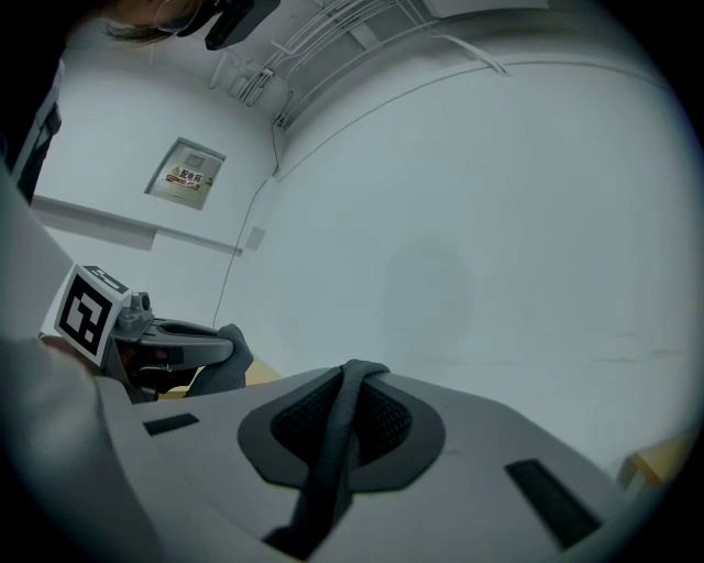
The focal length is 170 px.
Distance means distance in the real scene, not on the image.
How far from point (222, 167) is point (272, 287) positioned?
1.146m

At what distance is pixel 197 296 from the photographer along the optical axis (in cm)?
92.3

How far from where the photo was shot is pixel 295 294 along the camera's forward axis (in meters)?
0.752

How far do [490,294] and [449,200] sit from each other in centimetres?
26.7

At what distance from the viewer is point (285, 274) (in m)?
0.838

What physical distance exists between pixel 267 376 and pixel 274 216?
1.051 metres

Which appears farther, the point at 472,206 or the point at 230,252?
the point at 230,252

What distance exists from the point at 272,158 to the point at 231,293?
1.299 meters

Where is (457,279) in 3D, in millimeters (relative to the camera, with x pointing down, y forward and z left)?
(-9, 355, -253)

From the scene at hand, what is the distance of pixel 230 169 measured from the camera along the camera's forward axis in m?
1.042

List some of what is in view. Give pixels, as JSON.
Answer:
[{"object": "cloth", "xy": [339, 434]}]

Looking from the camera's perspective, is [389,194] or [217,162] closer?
[389,194]

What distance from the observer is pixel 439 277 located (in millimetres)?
383

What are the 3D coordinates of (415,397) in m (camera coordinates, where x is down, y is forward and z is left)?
(0.053, 0.065, -0.030)

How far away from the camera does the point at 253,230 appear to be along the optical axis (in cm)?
111.6

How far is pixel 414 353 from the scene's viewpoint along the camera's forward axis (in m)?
0.389

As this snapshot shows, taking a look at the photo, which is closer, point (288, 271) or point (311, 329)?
point (311, 329)

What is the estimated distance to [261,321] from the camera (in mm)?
936
